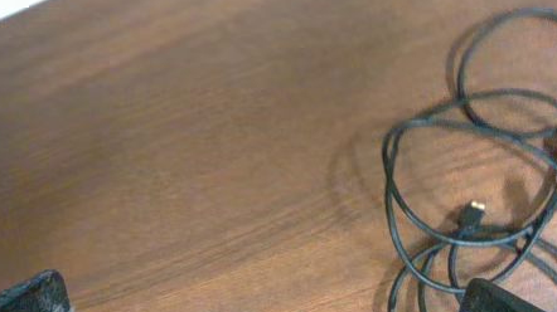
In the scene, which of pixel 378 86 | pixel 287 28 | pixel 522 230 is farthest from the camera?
pixel 287 28

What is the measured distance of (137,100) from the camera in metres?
0.48

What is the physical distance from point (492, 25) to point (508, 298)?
1.360 feet

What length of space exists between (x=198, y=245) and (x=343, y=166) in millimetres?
166

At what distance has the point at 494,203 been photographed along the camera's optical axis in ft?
1.22

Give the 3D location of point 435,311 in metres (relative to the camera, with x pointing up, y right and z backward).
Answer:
(-0.135, 0.135, -0.354)

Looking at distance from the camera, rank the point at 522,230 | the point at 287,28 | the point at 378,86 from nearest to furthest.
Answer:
the point at 522,230 → the point at 378,86 → the point at 287,28

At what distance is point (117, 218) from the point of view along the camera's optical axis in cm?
43.7

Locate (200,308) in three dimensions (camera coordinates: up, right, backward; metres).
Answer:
(-0.147, -0.075, -0.392)

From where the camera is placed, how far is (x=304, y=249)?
390mm

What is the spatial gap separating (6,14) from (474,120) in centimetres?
61.5

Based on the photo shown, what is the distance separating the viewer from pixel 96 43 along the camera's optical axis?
514 mm

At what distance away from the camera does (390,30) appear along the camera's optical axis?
1.451ft

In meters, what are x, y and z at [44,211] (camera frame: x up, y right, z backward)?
(-0.064, -0.265, -0.456)

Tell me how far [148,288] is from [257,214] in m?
0.13

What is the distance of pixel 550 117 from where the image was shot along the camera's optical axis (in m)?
0.39

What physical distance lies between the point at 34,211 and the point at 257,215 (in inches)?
10.30

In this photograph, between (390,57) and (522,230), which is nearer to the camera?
(522,230)

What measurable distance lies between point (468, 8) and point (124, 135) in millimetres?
403

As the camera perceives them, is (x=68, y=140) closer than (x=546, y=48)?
No

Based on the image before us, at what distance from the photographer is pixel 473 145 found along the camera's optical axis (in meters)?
0.39

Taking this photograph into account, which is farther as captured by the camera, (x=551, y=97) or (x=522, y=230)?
(x=551, y=97)

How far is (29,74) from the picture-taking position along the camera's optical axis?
0.52m
